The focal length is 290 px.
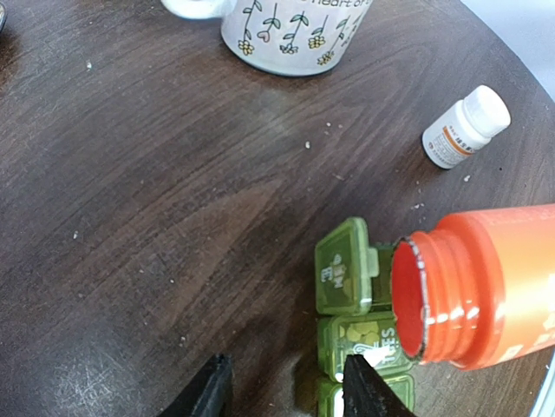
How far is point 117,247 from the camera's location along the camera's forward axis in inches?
4.69

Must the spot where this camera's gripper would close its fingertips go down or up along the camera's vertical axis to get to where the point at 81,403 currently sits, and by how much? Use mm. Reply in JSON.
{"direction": "down", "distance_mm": 32}

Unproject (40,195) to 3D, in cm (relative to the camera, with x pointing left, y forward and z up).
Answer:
(12.7, 11.5, 1.2)

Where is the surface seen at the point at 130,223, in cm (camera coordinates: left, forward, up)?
(7.3, 12.4, -0.3)

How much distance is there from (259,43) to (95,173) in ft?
0.367

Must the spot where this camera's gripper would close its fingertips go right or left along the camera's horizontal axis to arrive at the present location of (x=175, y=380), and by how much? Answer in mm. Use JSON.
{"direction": "left", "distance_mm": 49}

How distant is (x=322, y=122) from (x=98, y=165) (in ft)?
0.419

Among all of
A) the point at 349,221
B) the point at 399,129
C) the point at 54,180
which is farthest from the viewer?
the point at 399,129

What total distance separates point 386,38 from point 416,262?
232 millimetres

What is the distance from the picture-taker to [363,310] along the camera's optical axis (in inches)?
3.00

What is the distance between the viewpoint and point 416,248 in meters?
0.073

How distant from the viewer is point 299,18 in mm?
123

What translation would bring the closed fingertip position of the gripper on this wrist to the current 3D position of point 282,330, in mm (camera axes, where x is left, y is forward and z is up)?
(3, 33, 2)

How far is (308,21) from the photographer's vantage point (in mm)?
125

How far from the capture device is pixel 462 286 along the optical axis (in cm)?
6.2

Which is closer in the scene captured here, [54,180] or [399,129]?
[54,180]

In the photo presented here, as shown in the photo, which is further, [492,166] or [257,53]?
[492,166]

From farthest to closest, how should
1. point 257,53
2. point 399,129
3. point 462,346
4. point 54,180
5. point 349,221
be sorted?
point 399,129, point 257,53, point 54,180, point 349,221, point 462,346

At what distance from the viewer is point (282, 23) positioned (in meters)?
0.127

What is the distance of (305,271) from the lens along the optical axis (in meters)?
0.137

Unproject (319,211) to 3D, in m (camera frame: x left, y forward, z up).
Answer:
(-0.017, 0.148, 0.003)

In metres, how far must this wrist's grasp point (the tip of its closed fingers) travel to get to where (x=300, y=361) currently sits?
0.034

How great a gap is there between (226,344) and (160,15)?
22.2 centimetres

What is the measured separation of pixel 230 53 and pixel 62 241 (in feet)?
0.489

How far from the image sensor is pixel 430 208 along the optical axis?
0.550ft

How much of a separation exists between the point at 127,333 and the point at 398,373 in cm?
12.0
